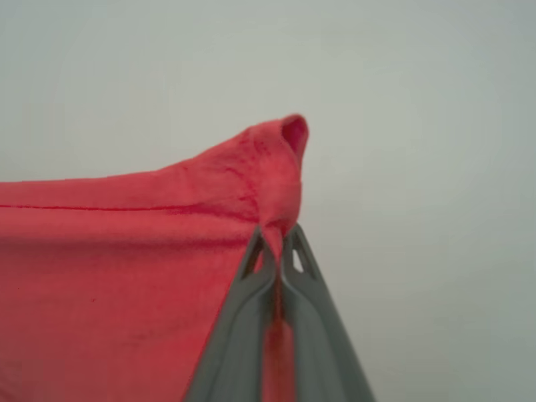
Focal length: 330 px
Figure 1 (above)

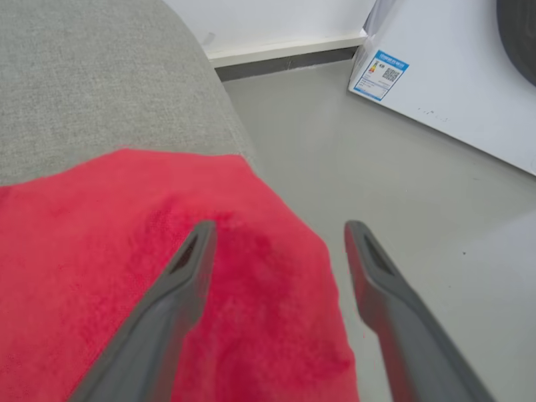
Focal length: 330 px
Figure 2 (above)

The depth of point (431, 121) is 67 cm.
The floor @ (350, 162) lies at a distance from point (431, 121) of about 22 cm.
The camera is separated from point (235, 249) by 13 cm.
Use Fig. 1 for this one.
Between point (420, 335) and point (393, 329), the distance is 3 cm.
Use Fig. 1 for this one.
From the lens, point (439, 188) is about 27 cm away.
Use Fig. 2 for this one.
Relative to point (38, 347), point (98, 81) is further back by 9 cm.
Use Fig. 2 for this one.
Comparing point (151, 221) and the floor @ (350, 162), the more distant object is the floor @ (350, 162).
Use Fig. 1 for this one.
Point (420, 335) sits 32 cm from the camera.
